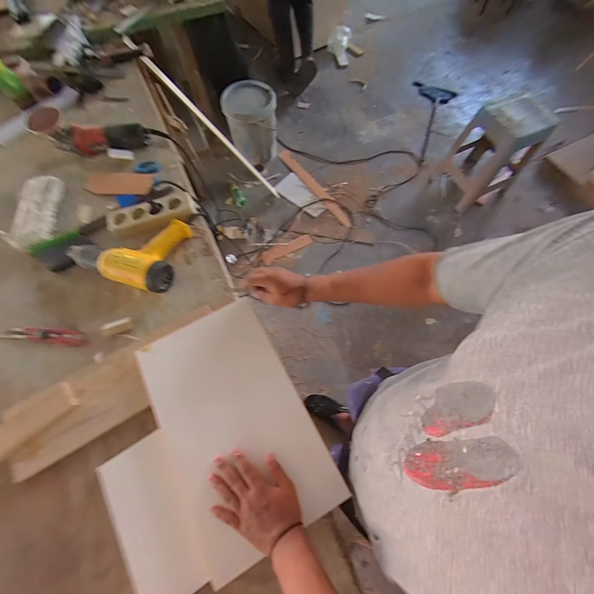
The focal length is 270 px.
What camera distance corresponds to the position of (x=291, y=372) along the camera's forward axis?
4.323ft

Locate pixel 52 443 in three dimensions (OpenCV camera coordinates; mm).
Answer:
(-443, 265, 493)

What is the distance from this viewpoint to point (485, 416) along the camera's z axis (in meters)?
0.22

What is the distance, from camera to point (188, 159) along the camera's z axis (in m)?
1.54

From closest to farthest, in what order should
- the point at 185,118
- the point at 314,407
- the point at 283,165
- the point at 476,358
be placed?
the point at 476,358
the point at 314,407
the point at 185,118
the point at 283,165

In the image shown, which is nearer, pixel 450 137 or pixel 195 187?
pixel 195 187

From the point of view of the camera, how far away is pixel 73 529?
0.46 metres

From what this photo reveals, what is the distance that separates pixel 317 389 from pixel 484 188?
1564 mm

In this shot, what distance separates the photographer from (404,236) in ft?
5.42

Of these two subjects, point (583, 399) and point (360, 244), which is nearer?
point (583, 399)

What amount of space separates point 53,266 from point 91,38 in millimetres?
943

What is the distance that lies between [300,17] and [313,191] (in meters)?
1.32

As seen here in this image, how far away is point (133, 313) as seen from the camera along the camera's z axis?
0.61 metres

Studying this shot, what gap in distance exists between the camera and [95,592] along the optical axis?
0.43m

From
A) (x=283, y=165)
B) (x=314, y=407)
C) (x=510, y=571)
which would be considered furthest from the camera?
(x=283, y=165)

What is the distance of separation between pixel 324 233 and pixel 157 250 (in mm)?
1161

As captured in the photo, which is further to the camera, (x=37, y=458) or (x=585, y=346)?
(x=37, y=458)

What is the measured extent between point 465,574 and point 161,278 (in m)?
0.62

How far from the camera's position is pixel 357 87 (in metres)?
2.10

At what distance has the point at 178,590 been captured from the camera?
41.2cm

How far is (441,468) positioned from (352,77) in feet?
8.82

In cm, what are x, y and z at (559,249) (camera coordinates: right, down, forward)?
(23.8, -4.3, 24.7)

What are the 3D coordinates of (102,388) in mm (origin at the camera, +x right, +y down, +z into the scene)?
(-377, 178, 527)
